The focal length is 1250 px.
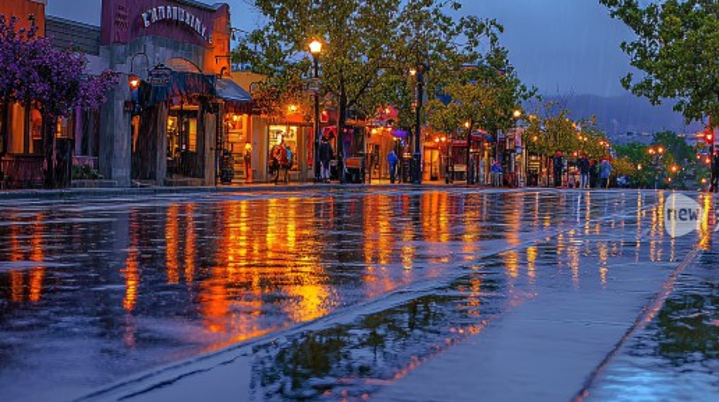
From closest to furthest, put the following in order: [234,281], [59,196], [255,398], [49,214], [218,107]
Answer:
[255,398] → [234,281] → [49,214] → [59,196] → [218,107]

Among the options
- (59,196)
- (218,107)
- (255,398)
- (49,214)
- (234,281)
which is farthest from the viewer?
(218,107)

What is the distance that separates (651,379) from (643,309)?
3045 millimetres

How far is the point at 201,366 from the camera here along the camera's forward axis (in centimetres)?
634

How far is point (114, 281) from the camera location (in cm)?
1076

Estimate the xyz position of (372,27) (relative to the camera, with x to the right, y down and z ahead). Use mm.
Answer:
(629, -8203, 58871)

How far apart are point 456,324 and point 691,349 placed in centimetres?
162

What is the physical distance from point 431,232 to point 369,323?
11.0 metres

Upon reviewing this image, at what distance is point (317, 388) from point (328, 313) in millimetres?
2901

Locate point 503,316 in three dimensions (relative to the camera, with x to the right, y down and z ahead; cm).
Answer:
(98, 79, 844)

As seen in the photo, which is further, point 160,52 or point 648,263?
point 160,52

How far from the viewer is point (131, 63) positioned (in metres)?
50.6

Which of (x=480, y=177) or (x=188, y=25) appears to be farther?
(x=480, y=177)

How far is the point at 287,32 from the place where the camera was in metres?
58.6

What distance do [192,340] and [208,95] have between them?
43.0m

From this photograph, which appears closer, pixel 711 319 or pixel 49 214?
pixel 711 319

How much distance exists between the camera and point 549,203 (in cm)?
3561

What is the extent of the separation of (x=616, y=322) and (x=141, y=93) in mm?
41878

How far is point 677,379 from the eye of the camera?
236 inches

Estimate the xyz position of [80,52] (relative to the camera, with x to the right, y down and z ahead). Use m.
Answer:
(-10.17, -5.43, 46.03)

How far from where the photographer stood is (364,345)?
7068 millimetres

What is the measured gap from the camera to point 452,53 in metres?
63.9

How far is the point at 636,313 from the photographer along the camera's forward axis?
868cm
